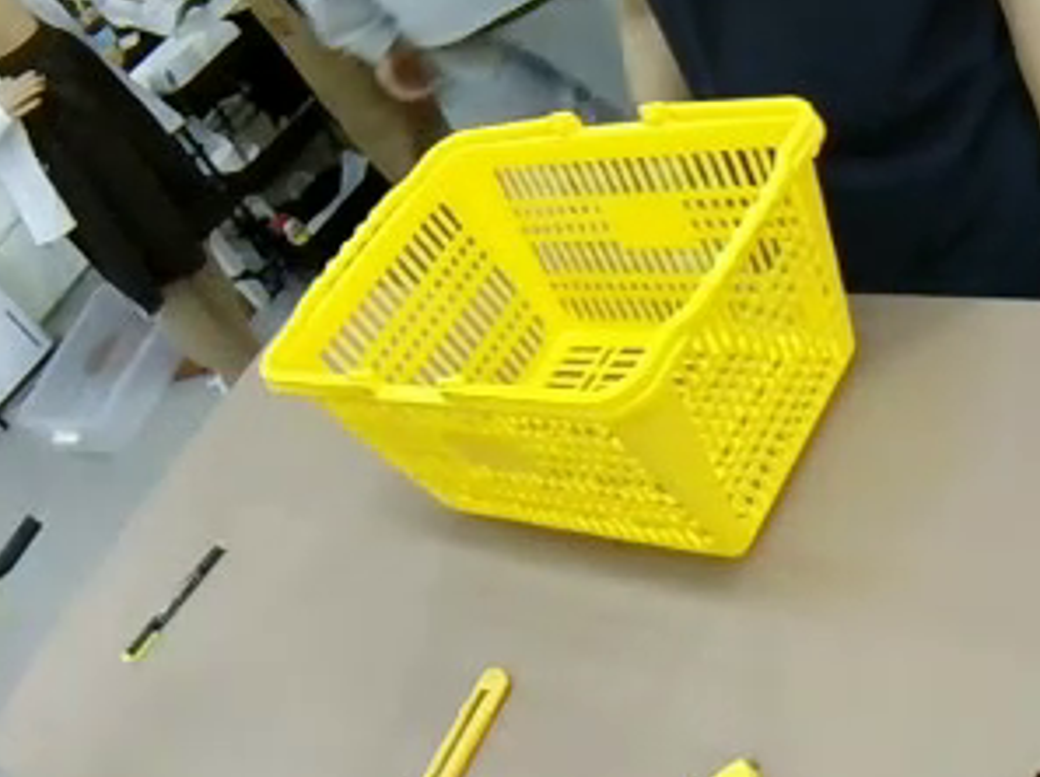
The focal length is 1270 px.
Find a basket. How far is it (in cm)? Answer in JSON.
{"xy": [583, 327], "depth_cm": 100.3}
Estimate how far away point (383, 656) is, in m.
0.894
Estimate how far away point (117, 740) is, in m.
0.976
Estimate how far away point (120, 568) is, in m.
1.145
